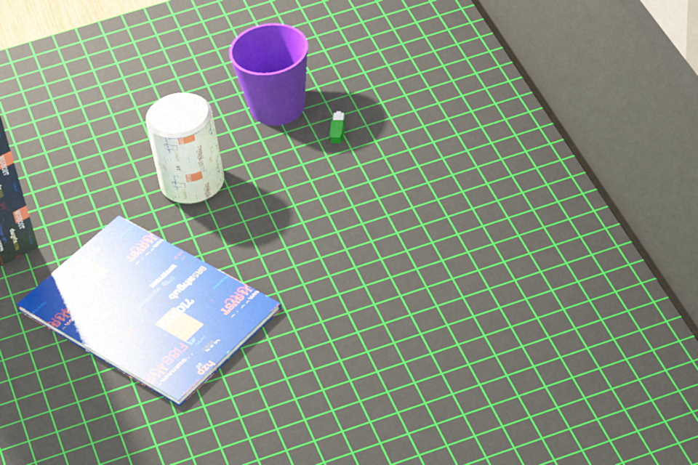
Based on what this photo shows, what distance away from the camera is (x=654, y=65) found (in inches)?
79.57

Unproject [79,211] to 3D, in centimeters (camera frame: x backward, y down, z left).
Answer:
(-233.0, -2.4, 30.8)

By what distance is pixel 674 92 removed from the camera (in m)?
1.99

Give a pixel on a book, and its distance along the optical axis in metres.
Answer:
(149, 309), 2.198 metres

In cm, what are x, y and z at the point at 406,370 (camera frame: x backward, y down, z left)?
(-211.7, 14.3, -5.9)

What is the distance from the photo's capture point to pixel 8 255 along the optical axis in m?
2.27

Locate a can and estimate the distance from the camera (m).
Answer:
[185, 147], 2.256 m

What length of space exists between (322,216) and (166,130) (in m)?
0.20

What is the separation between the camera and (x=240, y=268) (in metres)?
2.24

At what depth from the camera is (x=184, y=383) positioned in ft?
6.95

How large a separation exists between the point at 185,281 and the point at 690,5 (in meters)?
1.40

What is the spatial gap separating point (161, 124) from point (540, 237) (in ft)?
1.43

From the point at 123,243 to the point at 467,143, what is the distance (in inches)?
16.23

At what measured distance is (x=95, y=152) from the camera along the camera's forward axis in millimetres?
2399

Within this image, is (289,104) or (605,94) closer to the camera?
(605,94)

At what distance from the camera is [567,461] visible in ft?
6.61

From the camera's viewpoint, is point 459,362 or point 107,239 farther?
point 107,239

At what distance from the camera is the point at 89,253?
226.8cm
